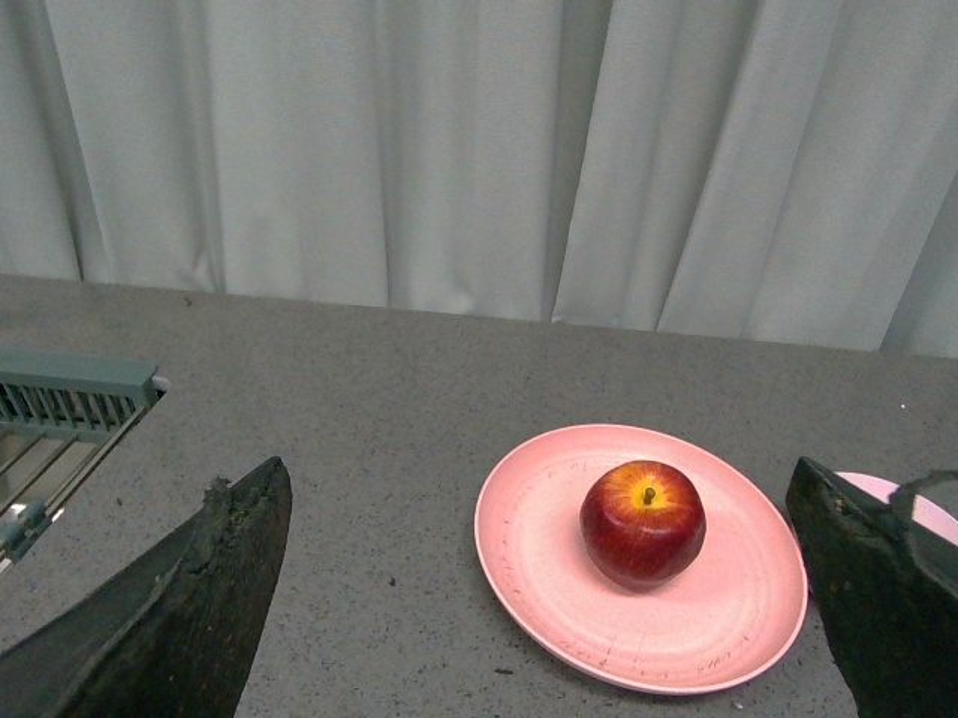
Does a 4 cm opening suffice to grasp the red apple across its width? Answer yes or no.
No

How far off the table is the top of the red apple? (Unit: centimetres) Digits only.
7.9

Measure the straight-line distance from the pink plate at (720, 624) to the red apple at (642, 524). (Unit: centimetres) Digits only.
9.2

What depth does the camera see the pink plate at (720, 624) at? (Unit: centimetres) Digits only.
39.1

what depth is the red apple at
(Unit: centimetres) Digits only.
37.4

